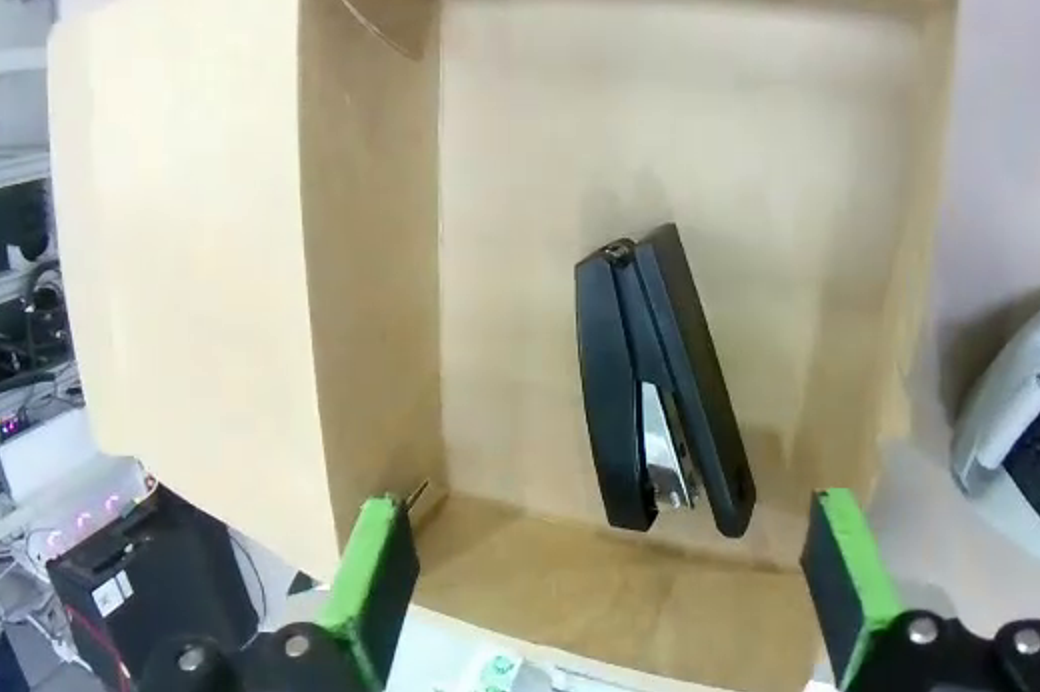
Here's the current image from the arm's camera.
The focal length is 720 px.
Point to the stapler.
[659, 383]
